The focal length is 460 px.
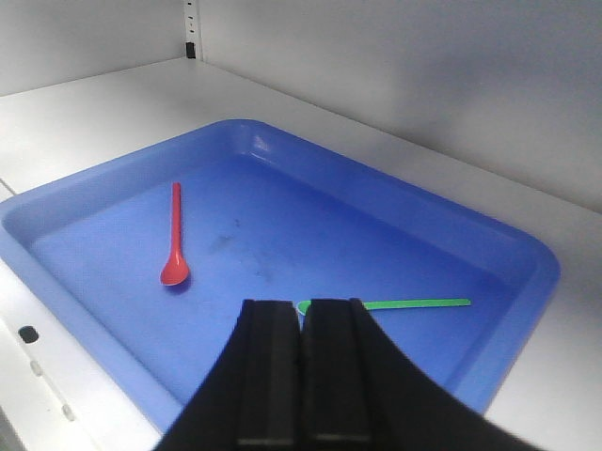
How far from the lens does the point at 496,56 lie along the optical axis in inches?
17.20

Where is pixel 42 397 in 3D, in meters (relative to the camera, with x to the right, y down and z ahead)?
(-0.134, 0.099, 0.246)

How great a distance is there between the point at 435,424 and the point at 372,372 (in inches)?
0.61

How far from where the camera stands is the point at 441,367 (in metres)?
0.267

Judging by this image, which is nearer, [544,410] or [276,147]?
[544,410]

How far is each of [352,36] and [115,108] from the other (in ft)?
0.956

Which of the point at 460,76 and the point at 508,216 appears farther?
the point at 460,76

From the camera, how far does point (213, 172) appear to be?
1.430ft

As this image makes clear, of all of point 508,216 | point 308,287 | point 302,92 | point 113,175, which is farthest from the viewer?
point 302,92

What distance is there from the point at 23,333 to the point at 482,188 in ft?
1.273

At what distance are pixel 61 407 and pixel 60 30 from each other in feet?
1.693

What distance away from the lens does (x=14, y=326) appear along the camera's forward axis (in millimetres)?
279

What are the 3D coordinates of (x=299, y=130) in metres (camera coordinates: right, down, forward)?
(0.000, -0.093, 0.538)

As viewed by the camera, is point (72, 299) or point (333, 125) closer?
point (72, 299)

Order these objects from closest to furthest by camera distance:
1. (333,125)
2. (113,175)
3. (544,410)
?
1. (544,410)
2. (113,175)
3. (333,125)

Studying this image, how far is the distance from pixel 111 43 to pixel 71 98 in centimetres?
11.9

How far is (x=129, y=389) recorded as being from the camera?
0.219 meters

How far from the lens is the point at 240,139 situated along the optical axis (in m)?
0.463

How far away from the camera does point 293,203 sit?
400 millimetres

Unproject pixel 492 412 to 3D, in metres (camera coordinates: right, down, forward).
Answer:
(0.103, 0.108, 0.250)

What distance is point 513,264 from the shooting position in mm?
325

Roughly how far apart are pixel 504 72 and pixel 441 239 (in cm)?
18.9

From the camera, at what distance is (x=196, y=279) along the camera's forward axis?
0.316 metres
